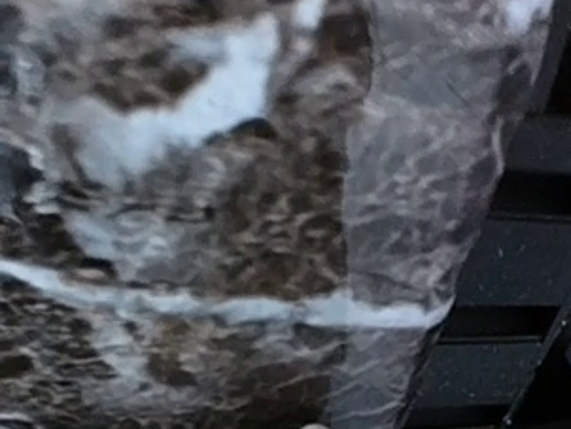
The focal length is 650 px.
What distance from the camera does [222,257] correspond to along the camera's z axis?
0.079 metres

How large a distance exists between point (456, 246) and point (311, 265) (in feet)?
0.064

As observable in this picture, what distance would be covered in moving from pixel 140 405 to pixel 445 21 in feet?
0.223

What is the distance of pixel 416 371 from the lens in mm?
97

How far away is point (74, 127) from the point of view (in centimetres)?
6.7

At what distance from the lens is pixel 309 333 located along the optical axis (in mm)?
89

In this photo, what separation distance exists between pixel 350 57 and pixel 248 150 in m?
0.015

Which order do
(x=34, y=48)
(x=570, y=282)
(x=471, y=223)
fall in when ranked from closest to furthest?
(x=34, y=48), (x=471, y=223), (x=570, y=282)

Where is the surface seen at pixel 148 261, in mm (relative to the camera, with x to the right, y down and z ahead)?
(-17, 6, 78)

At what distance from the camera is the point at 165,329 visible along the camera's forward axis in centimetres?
8.5

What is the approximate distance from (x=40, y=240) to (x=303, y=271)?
1.30 inches

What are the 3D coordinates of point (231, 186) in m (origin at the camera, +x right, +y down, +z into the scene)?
(-0.006, -0.003, 0.074)

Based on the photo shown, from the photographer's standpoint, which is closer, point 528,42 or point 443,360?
point 528,42

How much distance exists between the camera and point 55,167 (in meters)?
0.069

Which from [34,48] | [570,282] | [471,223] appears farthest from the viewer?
[570,282]

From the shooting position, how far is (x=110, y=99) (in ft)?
0.215

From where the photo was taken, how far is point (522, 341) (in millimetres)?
123

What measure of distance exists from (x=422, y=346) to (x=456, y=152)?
0.033 meters

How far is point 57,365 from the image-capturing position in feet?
0.282

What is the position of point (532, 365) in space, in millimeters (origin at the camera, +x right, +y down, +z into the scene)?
(52, 31, 127)

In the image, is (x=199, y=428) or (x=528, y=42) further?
(x=199, y=428)

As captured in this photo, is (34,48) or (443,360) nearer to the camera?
(34,48)
